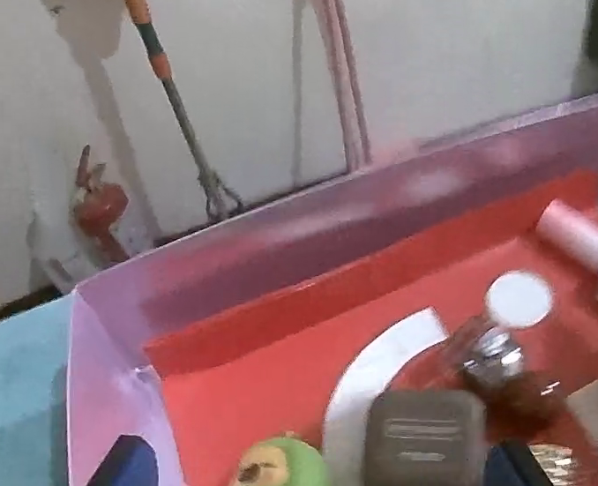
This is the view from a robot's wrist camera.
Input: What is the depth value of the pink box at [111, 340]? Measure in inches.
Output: ~9.6 inches
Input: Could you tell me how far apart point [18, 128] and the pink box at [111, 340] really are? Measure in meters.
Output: ~1.017 meters
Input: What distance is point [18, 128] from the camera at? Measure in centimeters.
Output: ~106.1 centimeters
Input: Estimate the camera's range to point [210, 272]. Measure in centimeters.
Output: ~24.5 centimeters
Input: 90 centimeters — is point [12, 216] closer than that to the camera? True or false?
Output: False
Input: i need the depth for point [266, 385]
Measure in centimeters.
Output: ~24.8 centimeters
